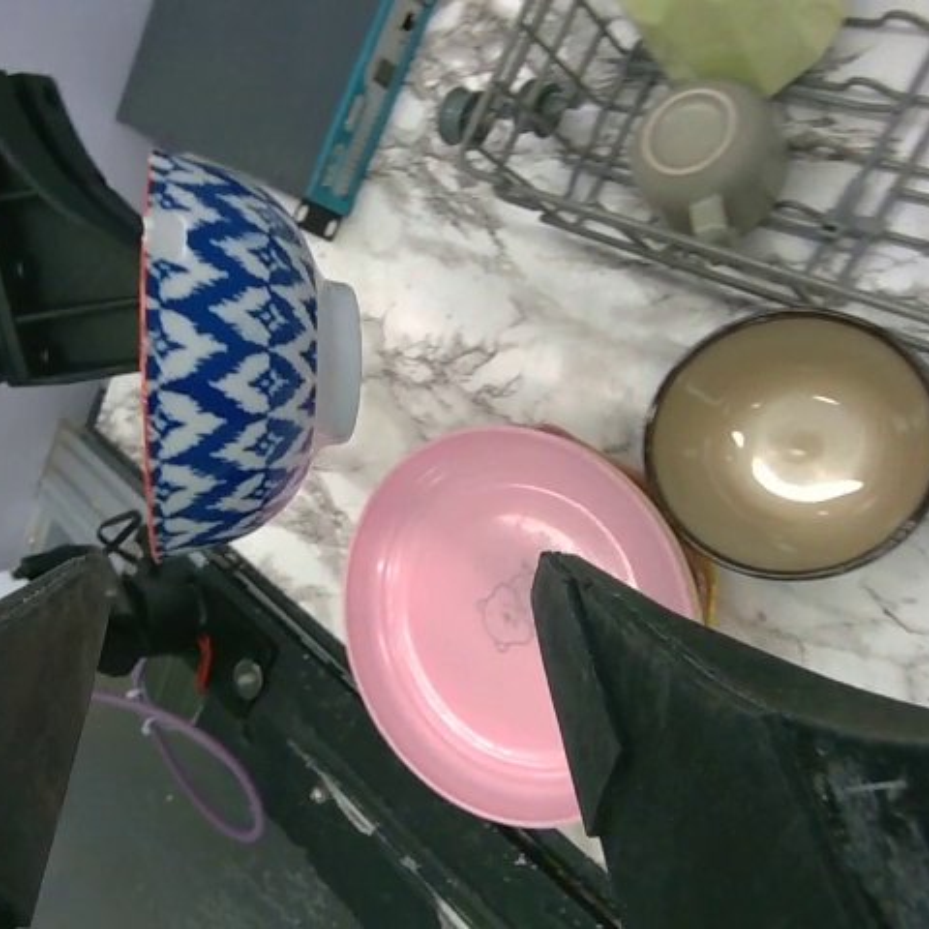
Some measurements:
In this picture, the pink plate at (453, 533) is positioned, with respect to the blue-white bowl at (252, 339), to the right.
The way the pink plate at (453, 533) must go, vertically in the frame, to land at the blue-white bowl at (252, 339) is up.
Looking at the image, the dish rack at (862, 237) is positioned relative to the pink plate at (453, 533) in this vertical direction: up.
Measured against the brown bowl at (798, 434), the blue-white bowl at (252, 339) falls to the left in the image.
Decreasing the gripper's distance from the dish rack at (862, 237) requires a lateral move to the right.
